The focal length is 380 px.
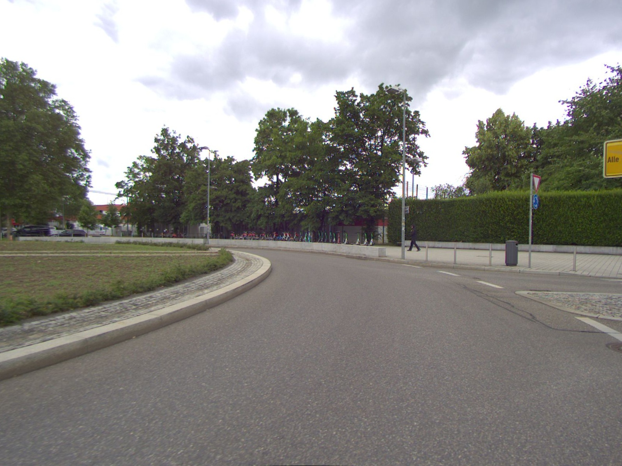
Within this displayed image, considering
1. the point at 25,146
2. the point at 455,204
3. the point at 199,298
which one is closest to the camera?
the point at 199,298

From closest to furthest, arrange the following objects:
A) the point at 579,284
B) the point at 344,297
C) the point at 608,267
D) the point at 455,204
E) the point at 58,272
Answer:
1. the point at 344,297
2. the point at 58,272
3. the point at 579,284
4. the point at 608,267
5. the point at 455,204

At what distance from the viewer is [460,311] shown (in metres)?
6.91

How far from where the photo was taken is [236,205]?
4880 cm

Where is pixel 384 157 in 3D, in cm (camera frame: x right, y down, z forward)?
(621, -617, 3267)

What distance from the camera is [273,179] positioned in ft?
152

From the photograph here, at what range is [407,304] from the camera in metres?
7.37

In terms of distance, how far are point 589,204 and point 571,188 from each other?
1.54 metres

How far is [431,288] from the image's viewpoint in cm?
940

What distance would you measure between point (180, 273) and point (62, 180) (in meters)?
51.5

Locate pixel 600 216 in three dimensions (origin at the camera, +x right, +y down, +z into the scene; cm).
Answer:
(1808, -97, 2407)

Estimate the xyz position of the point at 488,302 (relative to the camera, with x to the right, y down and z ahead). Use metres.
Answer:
(3.64, 1.38, 7.87)

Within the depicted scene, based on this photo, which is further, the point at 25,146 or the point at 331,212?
the point at 25,146

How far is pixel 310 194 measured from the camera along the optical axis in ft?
136

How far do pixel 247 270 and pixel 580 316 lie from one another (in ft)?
24.2

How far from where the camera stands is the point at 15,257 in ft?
34.3

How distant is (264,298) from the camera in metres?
7.48

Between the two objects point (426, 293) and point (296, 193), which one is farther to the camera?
point (296, 193)

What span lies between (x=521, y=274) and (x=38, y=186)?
5056cm

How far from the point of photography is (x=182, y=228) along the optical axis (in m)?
62.3

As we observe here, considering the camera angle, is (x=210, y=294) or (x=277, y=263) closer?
(x=210, y=294)

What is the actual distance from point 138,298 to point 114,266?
3835 mm

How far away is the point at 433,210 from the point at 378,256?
12930 mm
